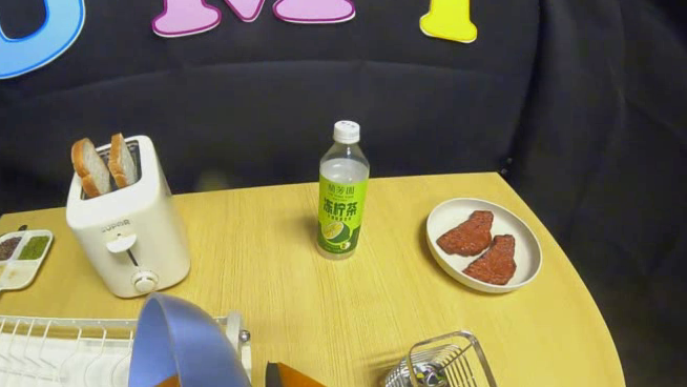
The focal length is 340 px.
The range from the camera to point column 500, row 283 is 17.6 in.
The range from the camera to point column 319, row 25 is 20.6 in.
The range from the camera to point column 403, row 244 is 20.4 in.
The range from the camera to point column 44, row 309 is 12.2 in.
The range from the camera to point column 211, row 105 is 21.2 in.
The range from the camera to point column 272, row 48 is 20.5 in.
